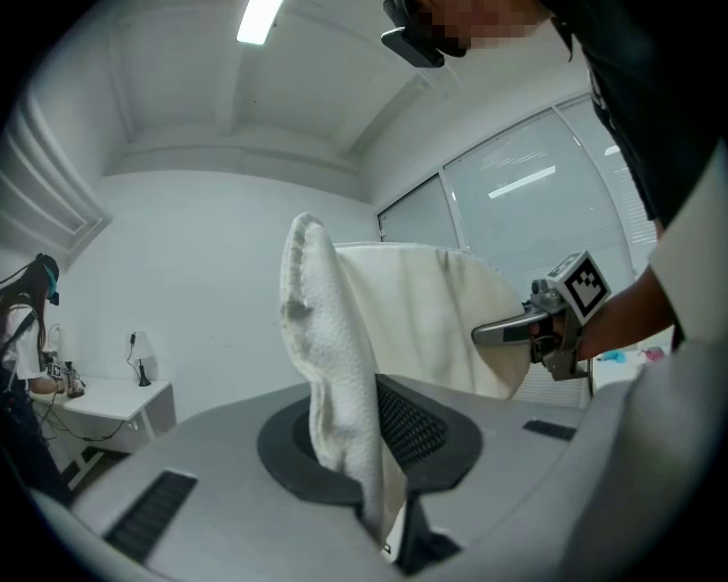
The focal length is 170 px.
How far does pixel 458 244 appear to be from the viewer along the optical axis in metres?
1.230

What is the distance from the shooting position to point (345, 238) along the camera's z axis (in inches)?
68.09

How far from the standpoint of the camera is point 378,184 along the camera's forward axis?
1.920 meters

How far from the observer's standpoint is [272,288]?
51.15 inches

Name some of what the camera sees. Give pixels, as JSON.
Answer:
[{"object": "fabric", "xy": [331, 342]}]

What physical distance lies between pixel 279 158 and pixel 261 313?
175.9 cm

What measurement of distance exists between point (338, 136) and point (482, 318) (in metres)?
2.707

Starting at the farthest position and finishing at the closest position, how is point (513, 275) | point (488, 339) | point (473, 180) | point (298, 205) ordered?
point (298, 205)
point (473, 180)
point (513, 275)
point (488, 339)

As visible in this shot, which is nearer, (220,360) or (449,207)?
(220,360)

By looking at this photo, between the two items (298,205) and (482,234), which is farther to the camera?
(298,205)

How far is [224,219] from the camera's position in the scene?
1123 mm

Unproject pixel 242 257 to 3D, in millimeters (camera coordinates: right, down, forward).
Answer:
(-961, -271, 1193)

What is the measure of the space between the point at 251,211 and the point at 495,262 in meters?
1.955

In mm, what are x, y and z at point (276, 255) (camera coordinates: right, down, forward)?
(-731, -306, 1346)

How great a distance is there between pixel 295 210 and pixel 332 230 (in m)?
0.409

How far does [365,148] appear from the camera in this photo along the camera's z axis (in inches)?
81.73

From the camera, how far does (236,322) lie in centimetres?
111.7

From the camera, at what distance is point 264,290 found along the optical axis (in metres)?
1.262
